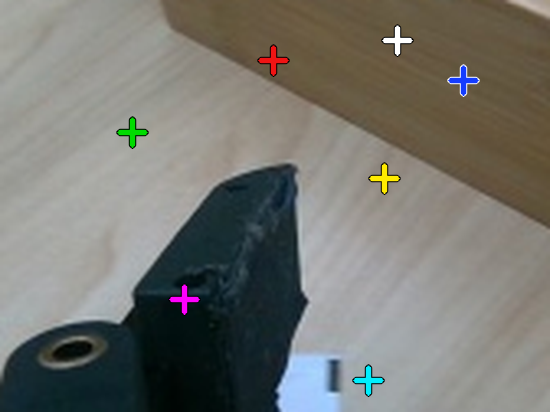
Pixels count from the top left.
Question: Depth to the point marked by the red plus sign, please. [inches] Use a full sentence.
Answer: From where the picture was taken, the point marked by the red plus sign is about 10.0 inches away.

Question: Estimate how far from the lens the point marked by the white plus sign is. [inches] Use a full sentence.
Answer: The distance between the camera and the point marked by the white plus sign comes out to 7.9 inches.

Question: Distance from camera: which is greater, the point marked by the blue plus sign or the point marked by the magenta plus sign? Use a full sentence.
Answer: Looking at the point marked by the blue plus sign and the point marked by the magenta plus sign, the one further back is the point marked by the blue plus sign.

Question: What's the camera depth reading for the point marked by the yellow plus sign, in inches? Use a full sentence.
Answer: As far as I can tell, the point marked by the yellow plus sign is 9.1 inches from the camera.

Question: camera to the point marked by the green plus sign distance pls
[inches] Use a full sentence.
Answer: Looking through the camera, the point marked by the green plus sign is about 10.3 inches away.

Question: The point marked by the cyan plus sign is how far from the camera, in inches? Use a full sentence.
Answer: The point marked by the cyan plus sign has a depth from the camera of 7.5 inches.

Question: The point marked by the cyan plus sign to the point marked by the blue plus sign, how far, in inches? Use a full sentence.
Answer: From the point marked by the cyan plus sign to the point marked by the blue plus sign it is 3.4 inches.

